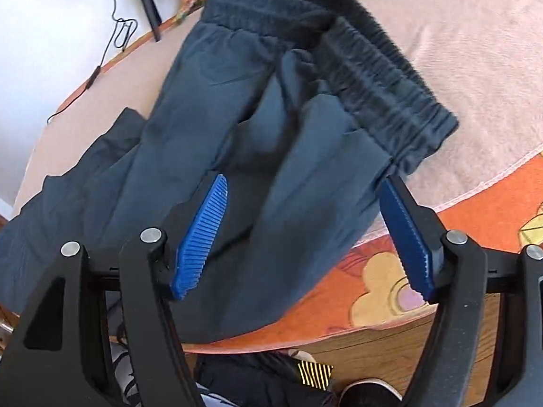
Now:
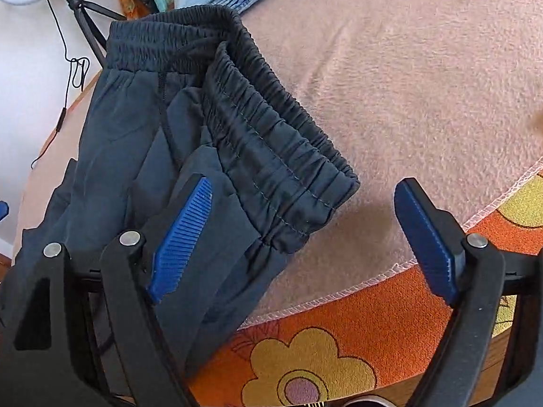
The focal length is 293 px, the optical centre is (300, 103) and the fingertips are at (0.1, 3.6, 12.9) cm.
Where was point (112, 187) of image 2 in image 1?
[207, 127]
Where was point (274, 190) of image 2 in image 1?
[402, 123]
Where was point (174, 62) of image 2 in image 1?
[276, 28]
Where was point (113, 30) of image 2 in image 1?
out of view
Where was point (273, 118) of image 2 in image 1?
[397, 75]
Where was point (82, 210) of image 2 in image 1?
[161, 148]
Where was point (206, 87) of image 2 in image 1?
[323, 49]
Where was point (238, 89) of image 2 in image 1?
[365, 52]
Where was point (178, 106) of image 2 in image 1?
[287, 63]
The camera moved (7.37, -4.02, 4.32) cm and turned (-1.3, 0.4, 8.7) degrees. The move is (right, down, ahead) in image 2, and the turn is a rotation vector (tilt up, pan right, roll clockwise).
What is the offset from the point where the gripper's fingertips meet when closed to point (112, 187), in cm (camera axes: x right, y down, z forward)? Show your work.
Match in image 1: (207, 127)
Lens distortion: too large to triangulate
Depth by eye ≈ 17.8 cm
Right of the camera ≈ -14.0 cm
Down from the camera ≈ 6.3 cm
From the fingertips = (right, down, depth) - fingertips = (-14.0, 6.3, 17.8) - (0.1, 3.6, 12.9) = (-14.1, 2.7, 4.9) cm
If I closed now, would that point be between the fingertips? no
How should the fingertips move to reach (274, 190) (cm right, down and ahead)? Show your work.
Match in image 1: (402, 123)
Lens distortion: small
Without the rotation = (402, 123) rotated by (1.3, -0.4, -8.7) degrees = (401, 101)
Shift in x = 401 - 274 = 127 px
Pixels from centre = 401 - 300 = 101 px
Depth = (focal length × move right - pixels from centre × move ahead) / shift = (293 × 7.37 - 101 × 4.32) / 127 = (2159.41 - 436.32) / 127 = 1723.09 / 127 = 13.6 cm
Right of the camera ≈ -1.2 cm
Down from the camera ≈ 4.2 cm
From the fingertips = (right, down, depth) - fingertips = (-1.2, 4.2, 13.6) - (0.1, 3.6, 12.9) = (-1.3, 0.6, 0.7) cm
If I closed now, would that point be between the fingertips? yes
